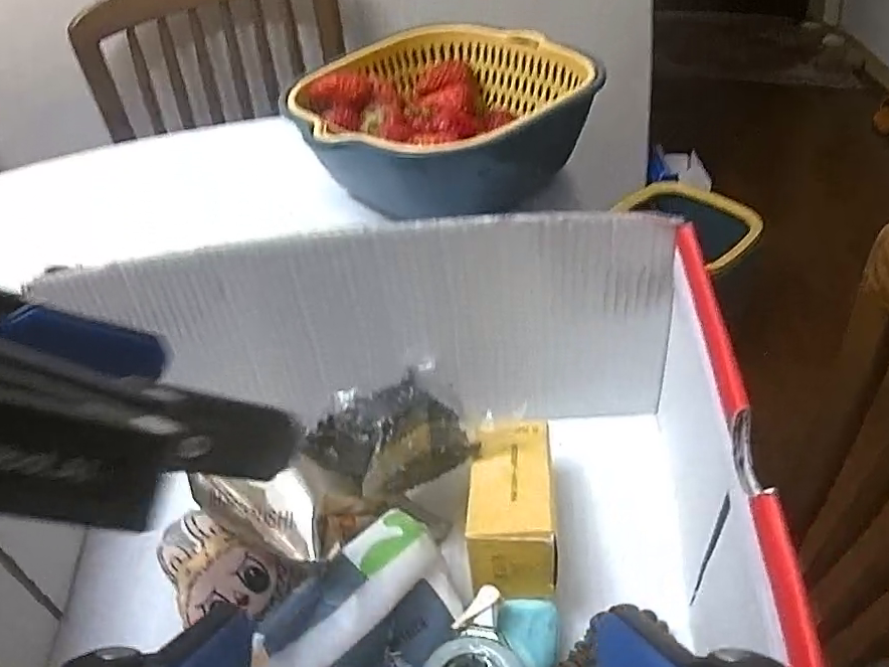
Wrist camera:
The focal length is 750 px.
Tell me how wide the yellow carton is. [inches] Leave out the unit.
1.2
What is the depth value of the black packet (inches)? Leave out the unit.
10.6
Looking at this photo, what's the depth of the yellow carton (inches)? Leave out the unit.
10.2
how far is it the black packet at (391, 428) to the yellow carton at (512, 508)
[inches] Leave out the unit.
2.0
